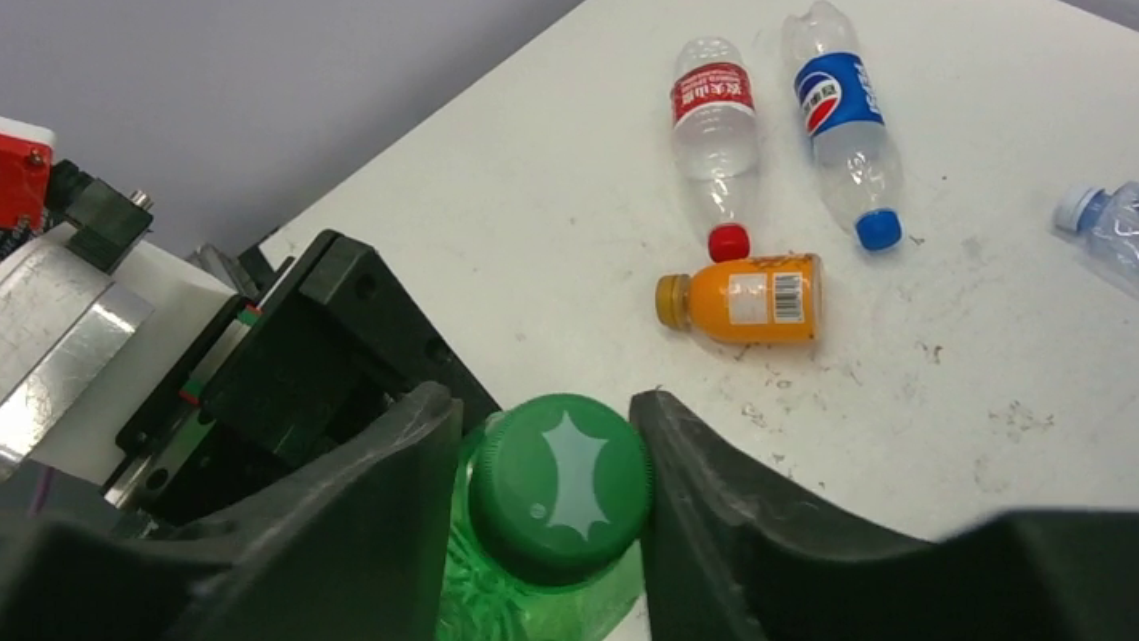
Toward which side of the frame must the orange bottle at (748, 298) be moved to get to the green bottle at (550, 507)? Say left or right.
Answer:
left
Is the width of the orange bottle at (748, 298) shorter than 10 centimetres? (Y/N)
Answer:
Y
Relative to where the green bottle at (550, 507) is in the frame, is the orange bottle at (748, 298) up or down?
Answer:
up
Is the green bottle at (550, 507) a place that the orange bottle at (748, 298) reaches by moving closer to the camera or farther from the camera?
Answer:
closer
